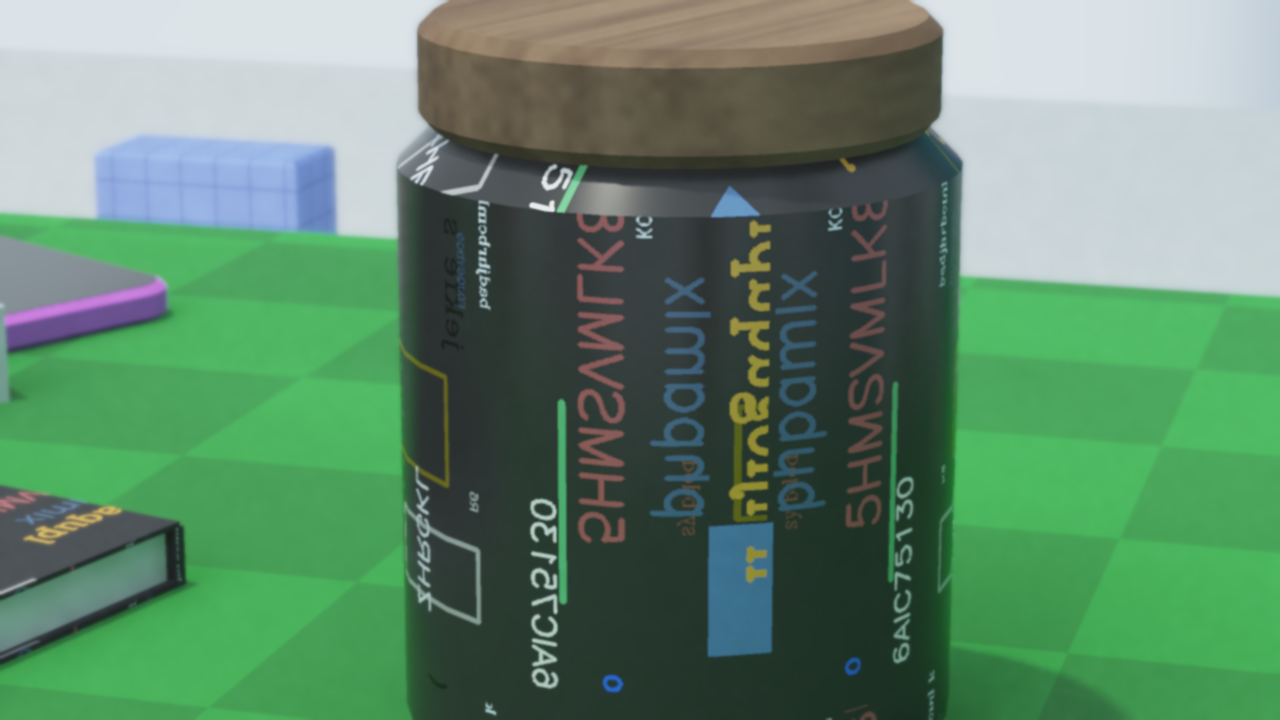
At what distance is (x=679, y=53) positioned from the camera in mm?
369

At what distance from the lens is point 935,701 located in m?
0.410

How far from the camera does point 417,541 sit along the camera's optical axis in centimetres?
40.5

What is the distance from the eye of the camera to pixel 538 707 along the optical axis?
39.1cm

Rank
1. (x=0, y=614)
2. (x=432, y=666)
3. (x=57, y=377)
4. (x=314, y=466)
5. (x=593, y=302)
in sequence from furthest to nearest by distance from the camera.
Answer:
(x=57, y=377) → (x=314, y=466) → (x=0, y=614) → (x=432, y=666) → (x=593, y=302)

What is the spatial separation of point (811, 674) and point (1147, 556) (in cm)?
13.1

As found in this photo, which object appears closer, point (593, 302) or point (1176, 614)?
point (593, 302)

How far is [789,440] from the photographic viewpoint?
1.244 ft

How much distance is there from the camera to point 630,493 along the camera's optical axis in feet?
1.244

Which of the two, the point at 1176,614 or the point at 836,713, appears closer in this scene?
the point at 836,713

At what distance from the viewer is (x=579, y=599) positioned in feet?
1.261

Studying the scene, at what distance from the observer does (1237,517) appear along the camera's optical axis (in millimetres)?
524

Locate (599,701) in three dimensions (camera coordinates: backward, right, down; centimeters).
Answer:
(-38.7, -0.5, 4.4)

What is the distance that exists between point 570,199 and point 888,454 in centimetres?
5.4

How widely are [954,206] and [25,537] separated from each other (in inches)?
6.65

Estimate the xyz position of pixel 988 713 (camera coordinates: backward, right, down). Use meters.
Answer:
(-0.434, 0.050, 0.051)

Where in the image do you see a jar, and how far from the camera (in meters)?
[678, 361], 0.374 meters
